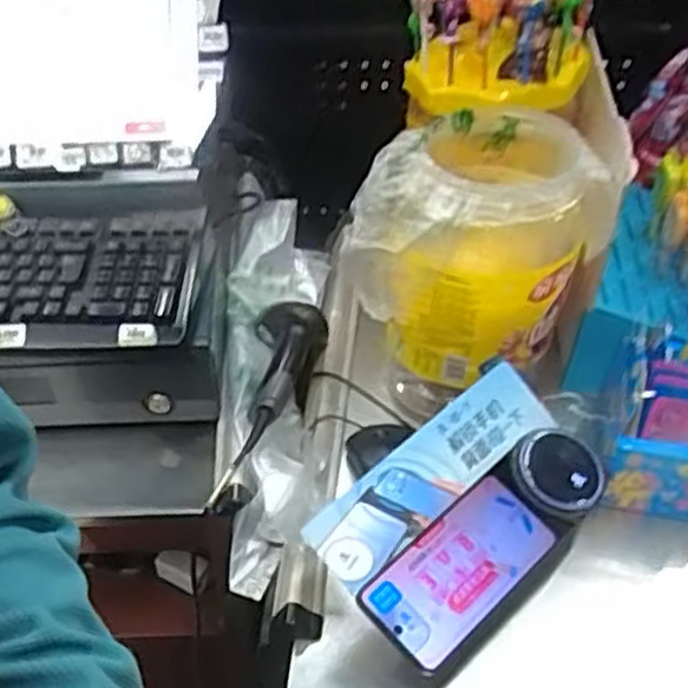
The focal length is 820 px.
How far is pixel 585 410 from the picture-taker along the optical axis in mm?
777

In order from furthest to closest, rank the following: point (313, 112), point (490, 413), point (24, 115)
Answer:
point (313, 112), point (24, 115), point (490, 413)

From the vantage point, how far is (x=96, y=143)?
739 millimetres

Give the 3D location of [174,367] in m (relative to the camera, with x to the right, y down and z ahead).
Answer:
(-0.147, 0.022, 0.700)

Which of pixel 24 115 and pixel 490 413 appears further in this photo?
pixel 24 115

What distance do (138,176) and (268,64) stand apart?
0.426 meters

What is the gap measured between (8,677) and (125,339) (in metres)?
0.400

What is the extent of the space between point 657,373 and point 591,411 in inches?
4.99

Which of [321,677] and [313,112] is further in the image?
[313,112]

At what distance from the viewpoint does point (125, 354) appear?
68.3 centimetres

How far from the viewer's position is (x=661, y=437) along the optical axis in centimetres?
65.6

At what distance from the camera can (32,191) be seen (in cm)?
77.4

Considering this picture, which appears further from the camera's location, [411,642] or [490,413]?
[490,413]

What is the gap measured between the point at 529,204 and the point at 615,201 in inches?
3.19

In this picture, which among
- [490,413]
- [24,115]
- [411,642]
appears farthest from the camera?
[24,115]

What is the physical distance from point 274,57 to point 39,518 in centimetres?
85.7

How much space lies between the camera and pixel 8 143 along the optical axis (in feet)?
2.423

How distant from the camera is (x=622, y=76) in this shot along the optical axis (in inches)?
41.64

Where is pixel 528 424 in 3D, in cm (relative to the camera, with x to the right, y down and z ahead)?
(14.4, 6.8, 67.8)

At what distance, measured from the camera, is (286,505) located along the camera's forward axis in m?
0.672

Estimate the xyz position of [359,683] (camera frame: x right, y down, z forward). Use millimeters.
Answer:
(11, 248, 575)

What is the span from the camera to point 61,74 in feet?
2.467

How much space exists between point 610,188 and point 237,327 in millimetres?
351
